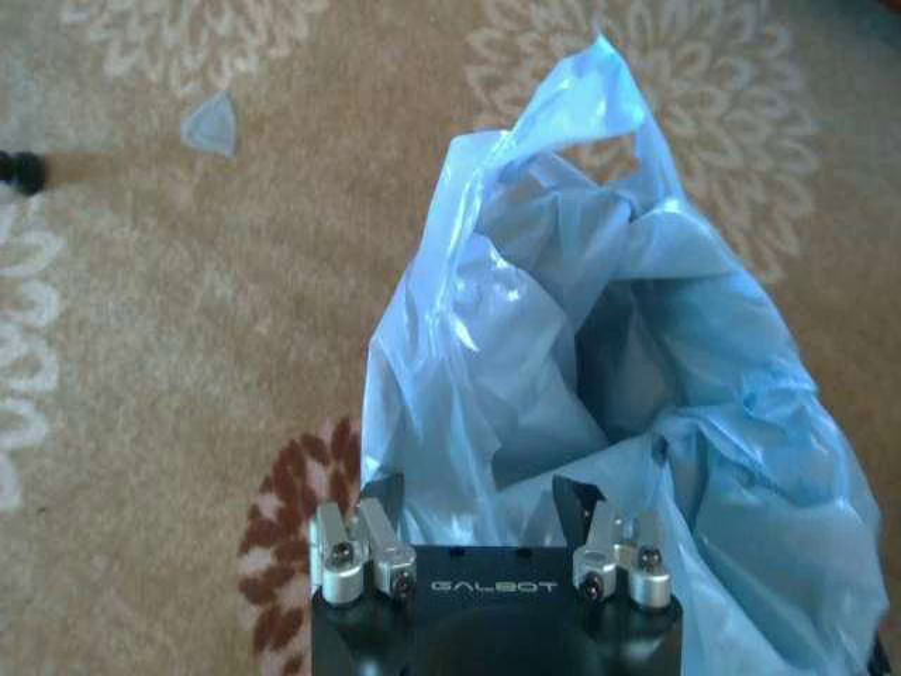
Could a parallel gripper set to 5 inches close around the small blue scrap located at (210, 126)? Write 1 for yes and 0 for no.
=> 1
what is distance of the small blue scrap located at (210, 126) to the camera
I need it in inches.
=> 19.4 inches
